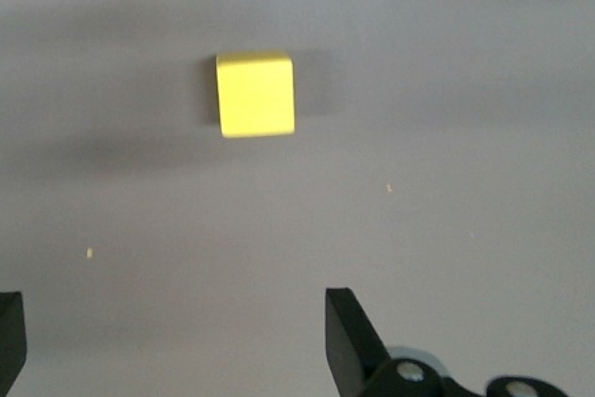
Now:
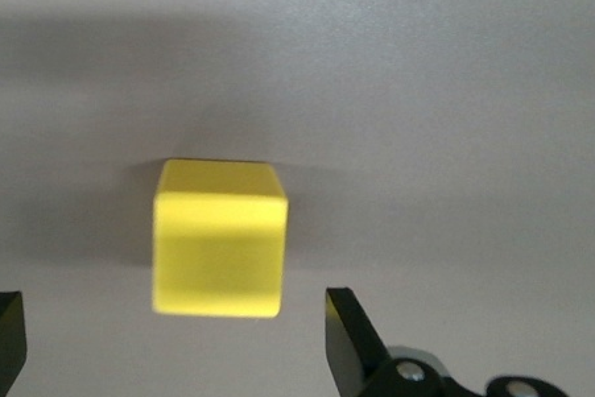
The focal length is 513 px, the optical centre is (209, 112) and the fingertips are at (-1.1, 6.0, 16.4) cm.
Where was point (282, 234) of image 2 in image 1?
[292, 79]
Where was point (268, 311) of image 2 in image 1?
[289, 128]
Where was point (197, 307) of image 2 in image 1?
[247, 131]
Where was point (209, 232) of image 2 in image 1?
[248, 84]
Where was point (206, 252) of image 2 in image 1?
[248, 96]
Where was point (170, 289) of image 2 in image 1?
[230, 122]
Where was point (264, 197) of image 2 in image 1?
[278, 59]
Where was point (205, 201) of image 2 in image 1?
[244, 65]
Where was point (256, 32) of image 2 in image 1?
out of view
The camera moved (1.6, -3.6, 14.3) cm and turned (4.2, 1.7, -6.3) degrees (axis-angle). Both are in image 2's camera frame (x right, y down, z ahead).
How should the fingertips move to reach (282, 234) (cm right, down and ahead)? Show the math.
In image 1: (292, 79)
Lens distortion: small
Corrected for the turn = (292, 79) rotated by (-4.2, -1.7, 6.3) degrees = (277, 125)
Shift in y = 125 - 234 = -109 px
Pixels from centre = 125 - 112 = 13 px
Depth = (focal length · move down - pixels from centre · move ahead) / shift = (513 · (-3.6) - 13 · 14.3) / (-109) = (-1846.8 - 185.9) / (-109) = -2032.7 / (-109) = 18.6 cm
Right of the camera = (x - centre x) · depth / focal length = (282 - 209) · 18.6 / 513 = 2.6 cm
Down from the camera = (y - centre y) · depth / focal length = (234 - 112) · 18.6 / 513 = 4.4 cm
Offset = (right, down, depth) - fingertips = (2.6, 4.4, 18.6) - (-1.1, 6.0, 16.4) = (3.7, -1.6, 2.2) cm
Would the fingertips close on that exact spot? no
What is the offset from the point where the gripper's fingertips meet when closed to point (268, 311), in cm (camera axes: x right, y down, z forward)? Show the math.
In image 1: (289, 128)
Lens distortion: small
Corrected for the turn = (289, 128) rotated by (-4.2, -1.7, 6.3) degrees = (270, 173)
Shift in y = 173 - 311 = -138 px
Pixels from centre = 173 - 112 = 61 px
Depth = (focal length · move down - pixels from centre · move ahead) / shift = (513 · (-3.6) - 61 · 14.3) / (-138) = (-1846.8 - 872.3) / (-138) = -2719.1 / (-138) = 19.7 cm
Right of the camera = (x - centre x) · depth / focal length = (268 - 209) · 19.7 / 513 = 2.3 cm
Down from the camera = (y - centre y) · depth / focal length = (311 - 112) · 19.7 / 513 = 7.6 cm
Offset = (right, down, depth) - fingertips = (2.3, 7.6, 19.7) - (-1.1, 6.0, 16.4) = (3.4, 1.6, 3.3) cm
Would the fingertips close on that exact spot? no
